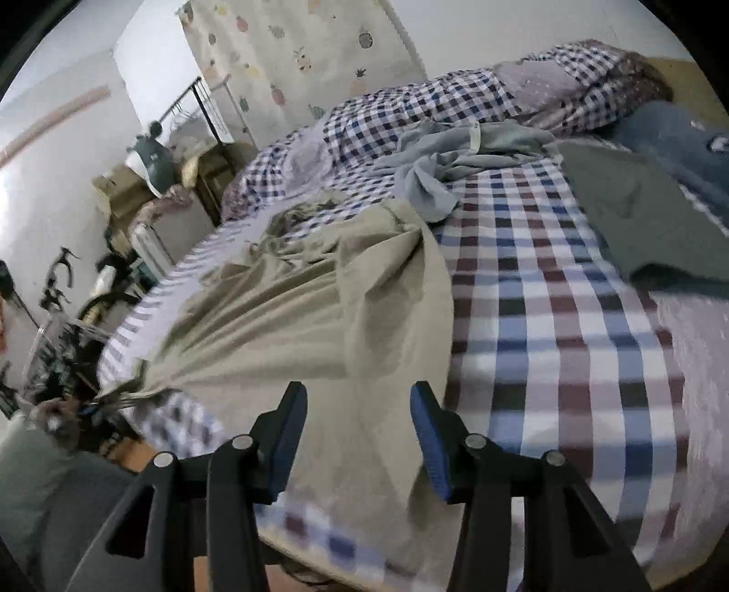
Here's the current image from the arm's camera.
[INFO] pixel (147, 196) z-depth: 52 inches.
[INFO] larger camera distance pixel (376, 433) or pixel (282, 145): Pixel (282, 145).
[INFO] proximity winner pixel (449, 306) vs pixel (525, 131): Pixel (449, 306).
[INFO] pixel (282, 145) to pixel (257, 166) straight line: 6 inches.
[INFO] deeper of pixel (198, 322) and pixel (257, 166): Pixel (257, 166).
[INFO] pixel (376, 433) distance from pixel (525, 131): 27 inches.
